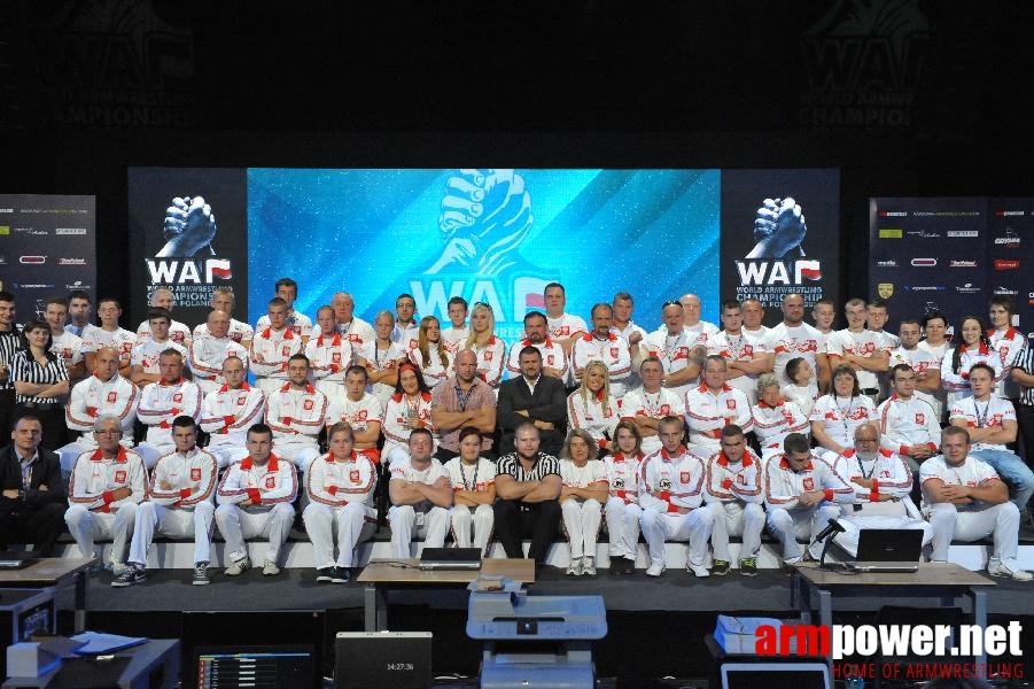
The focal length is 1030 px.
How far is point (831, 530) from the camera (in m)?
6.47
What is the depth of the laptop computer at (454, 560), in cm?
619.7
